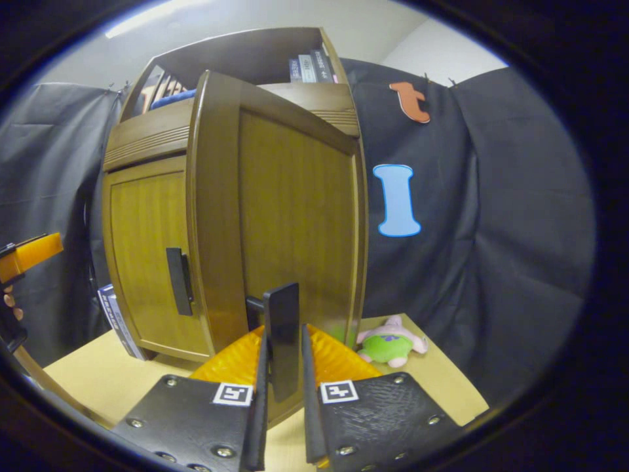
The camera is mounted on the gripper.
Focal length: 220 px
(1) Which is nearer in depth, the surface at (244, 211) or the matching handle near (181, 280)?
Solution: surface at (244, 211)
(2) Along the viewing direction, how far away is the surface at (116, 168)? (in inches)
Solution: 10.4
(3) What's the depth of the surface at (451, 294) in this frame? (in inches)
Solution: 32.6
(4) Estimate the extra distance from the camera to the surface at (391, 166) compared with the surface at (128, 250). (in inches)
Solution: 17.0
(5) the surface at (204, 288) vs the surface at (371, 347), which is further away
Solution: surface at (371, 347)
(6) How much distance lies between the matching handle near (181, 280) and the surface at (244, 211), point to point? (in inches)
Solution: 9.7
